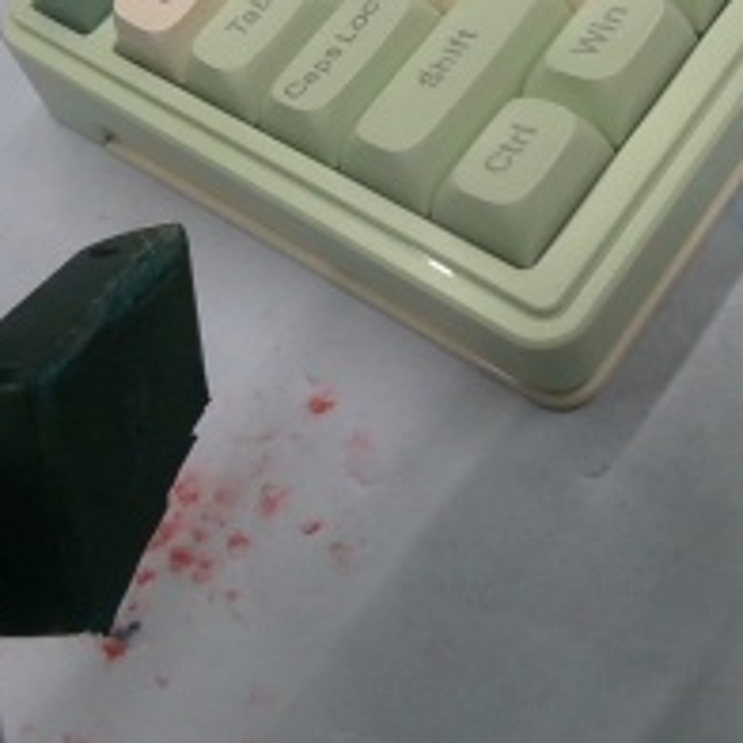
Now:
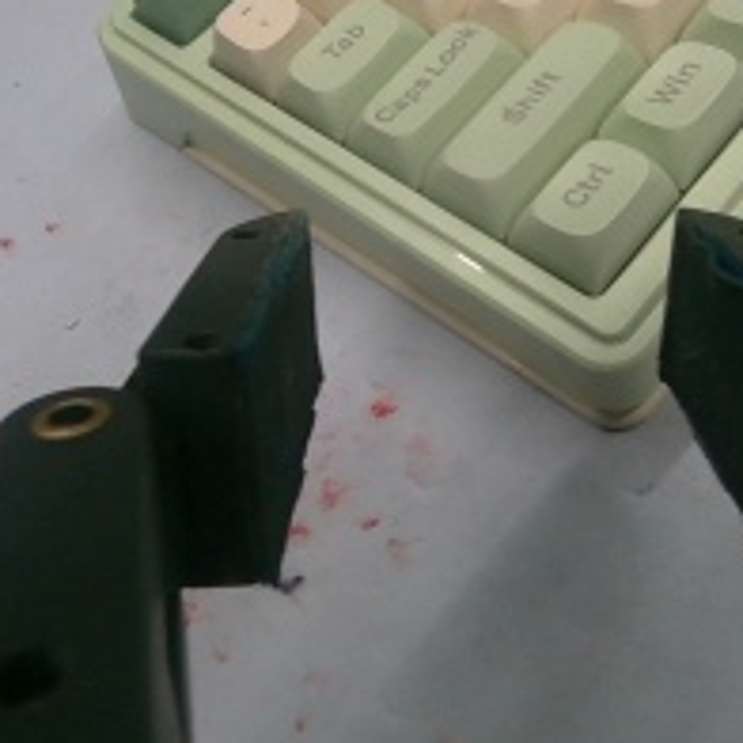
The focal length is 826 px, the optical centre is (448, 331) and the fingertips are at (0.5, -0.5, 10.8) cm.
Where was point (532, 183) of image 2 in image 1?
[452, 151]
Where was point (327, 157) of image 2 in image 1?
[241, 141]
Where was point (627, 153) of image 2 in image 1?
[551, 110]
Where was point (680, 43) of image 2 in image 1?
out of view
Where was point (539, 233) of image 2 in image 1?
[462, 205]
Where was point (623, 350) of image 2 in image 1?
[559, 325]
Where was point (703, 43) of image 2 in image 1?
out of view
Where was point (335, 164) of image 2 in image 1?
[249, 148]
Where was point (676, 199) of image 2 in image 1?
[610, 155]
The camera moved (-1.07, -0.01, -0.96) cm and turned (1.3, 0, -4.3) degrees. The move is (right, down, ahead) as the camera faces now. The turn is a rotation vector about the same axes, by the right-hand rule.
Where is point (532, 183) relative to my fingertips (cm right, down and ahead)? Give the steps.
Same point in image 1: (452, 151)
Lens distortion: small
Without the rotation = (452, 151) rotated by (-1.3, 0, 4.3) degrees = (465, 171)
Parallax in x = 465 − 532 = -67 px
Pixels from centre = 465 − 448 = 17 px
Depth = (focal length × move right − pixels from centre × move ahead) / parallax = (826 × (-1.07) − 17 × (-0.96)) / (-67) = (-883.82 − (-16.32)) / (-67) = -867.5 / (-67) = 12.9 cm
Right of the camera = (x − centre x) × depth / focal length = (532 − 448) × 12.9 / 826 = 1.3 cm
Down from the camera = (y − centre y) × depth / focal length = (183 − 331) × 12.9 / 826 = -2.3 cm
From the fingertips = (right, down, depth) − fingertips = (1.3, -2.3, 12.9) − (0.5, -0.5, 10.8) = (0.8, -1.8, 2.1) cm
Between the fingers? no
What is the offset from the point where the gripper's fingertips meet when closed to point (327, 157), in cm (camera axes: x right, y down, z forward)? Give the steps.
Same point in image 1: (241, 141)
Lens distortion: small
Without the rotation = (241, 141) rotated by (-1.3, 0, 4.3) degrees = (256, 146)
Parallax in x = 256 − 327 = -71 px
Pixels from centre = 256 − 448 = -192 px
Depth = (focal length × move right − pixels from centre × move ahead) / parallax = (826 × (-1.07) − (-192) × (-0.96)) / (-71) = (-883.82 − 184.32) / (-71) = -1068.14 / (-71) = 15.0 cm
Right of the camera = (x − centre x) × depth / focal length = (327 − 448) × 15.0 / 826 = -2.2 cm
Down from the camera = (y − centre y) × depth / focal length = (157 − 331) × 15.0 / 826 = -3.2 cm
From the fingertips = (right, down, depth) − fingertips = (-2.2, -3.2, 15.0) − (0.5, -0.5, 10.8) = (-2.7, -2.7, 4.2) cm
Between the fingers? no
